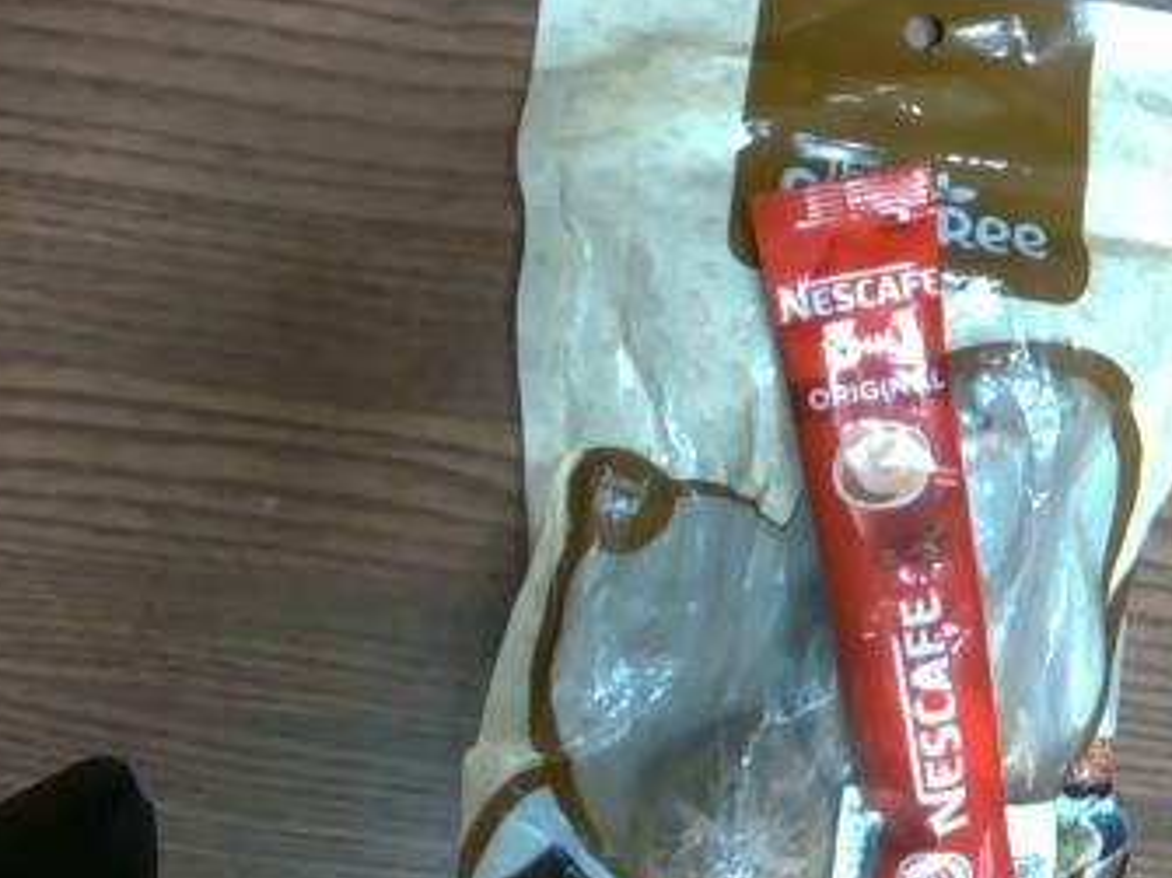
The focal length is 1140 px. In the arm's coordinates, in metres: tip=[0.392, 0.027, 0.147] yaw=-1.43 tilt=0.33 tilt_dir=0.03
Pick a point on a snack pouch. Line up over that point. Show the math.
Snack pouch: pixel (669, 872)
Where the gripper would land: (703, 505)
Gap right in the picture ≈ -0.007 m
Gap up in the picture ≈ -0.076 m
Picture right, in the arm's axes = (cos(yaw), sin(yaw)) = (cos(-1.43), sin(-1.43)) = (0.140, -0.990)
Picture up, in the arm's axes = (-sin(yaw), cos(yaw)) = (0.990, 0.140)
Move = gap right × picture right + gap up × picture up = -0.007 × (0.140, -0.990) + (-0.076) × (0.990, 0.140) = (-0.076, -0.004) m
New position = tip + move = (0.392, 0.027) + (-0.076, -0.004) = (0.316, 0.023) m
Length of the move = √((-0.076)² + (-0.004)²) = 0.076 m
Lined up to begin with (within 0.02 m)? 0.076 ≥ 0.02, so no
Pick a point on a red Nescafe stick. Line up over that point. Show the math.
Red Nescafe stick: pixel (848, 232)
Where the gripper would land: (703, 505)
Gap right in the picture ≈ 0.026 m
Gap up in the picture ≈ 0.053 m
Picture right, in the arm's axes = (cos(yaw), sin(yaw)) = (cos(-1.43), sin(-1.43)) = (0.140, -0.990)
Picture up, in the arm's axes = (-sin(yaw), cos(yaw)) = (0.990, 0.140)
Move = gap right × picture right + gap up × picture up = 0.026 × (0.140, -0.990) + 0.053 × (0.990, 0.140) = (0.056, -0.018) m
New position = tip + move = (0.392, 0.027) + (0.056, -0.018) = (0.448, 0.009) m
Length of the move = √(0.056² + (-0.018)²) = 0.059 m
Lined up to begin with (within 0.02 m)? 0.059 ≥ 0.02, so no
